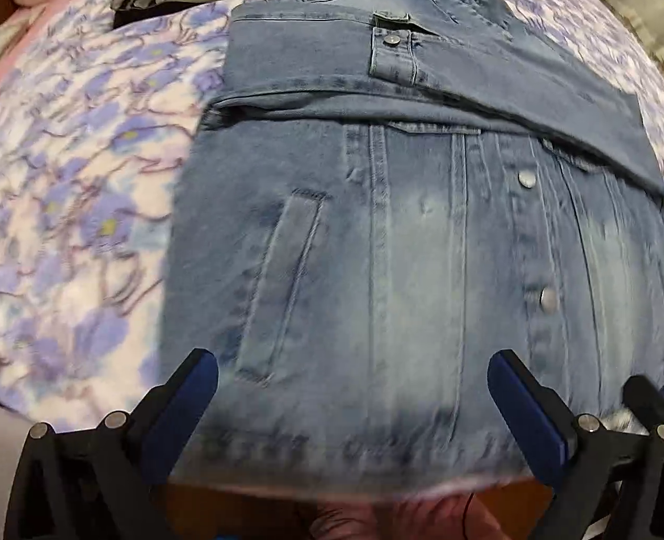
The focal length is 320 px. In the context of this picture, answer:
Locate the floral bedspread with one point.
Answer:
(63, 179)

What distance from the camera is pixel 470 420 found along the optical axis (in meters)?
0.181

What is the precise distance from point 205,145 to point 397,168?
0.506 feet

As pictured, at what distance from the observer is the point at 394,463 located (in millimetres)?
174

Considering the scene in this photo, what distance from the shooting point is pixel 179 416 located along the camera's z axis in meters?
0.080

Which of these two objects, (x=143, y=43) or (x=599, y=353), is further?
(x=143, y=43)

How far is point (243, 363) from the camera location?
189 mm

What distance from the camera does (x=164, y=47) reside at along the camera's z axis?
278 mm

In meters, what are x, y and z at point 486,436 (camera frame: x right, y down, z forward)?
(0.101, 0.113, 0.177)

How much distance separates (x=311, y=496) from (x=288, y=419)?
0.184 ft

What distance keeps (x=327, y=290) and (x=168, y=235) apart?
0.391 feet

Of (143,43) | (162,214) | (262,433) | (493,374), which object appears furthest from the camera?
(143,43)

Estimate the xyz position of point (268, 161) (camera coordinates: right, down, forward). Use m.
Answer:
(-0.048, -0.081, 0.229)

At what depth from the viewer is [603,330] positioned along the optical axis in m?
0.201

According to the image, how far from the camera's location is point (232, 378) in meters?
0.185

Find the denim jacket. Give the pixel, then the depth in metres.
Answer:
[403, 247], 0.219 metres

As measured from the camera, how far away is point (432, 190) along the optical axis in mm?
234

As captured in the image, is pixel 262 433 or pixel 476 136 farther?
pixel 476 136

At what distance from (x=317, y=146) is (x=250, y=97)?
74 mm
